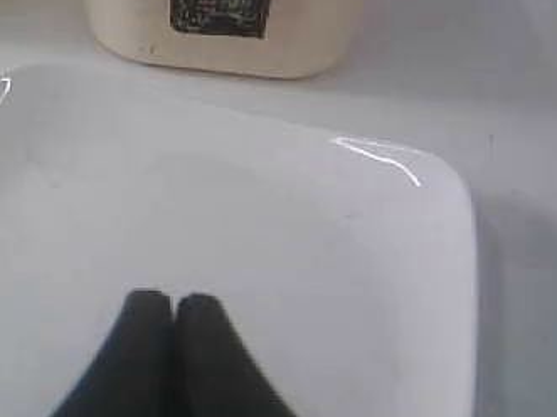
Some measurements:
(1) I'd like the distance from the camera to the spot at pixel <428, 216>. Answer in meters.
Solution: About 0.388 meters from the camera.
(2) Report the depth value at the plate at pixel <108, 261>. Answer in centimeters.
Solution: It's 35.2 centimeters away.
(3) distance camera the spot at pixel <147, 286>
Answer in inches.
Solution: The depth is 13.6 inches.
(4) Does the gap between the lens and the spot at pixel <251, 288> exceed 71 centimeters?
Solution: no
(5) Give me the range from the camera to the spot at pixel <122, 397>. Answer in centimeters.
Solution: The camera is 8.7 centimeters from the spot at pixel <122, 397>.
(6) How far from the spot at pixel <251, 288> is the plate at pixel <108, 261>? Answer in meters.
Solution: About 0.062 meters, straight-line.
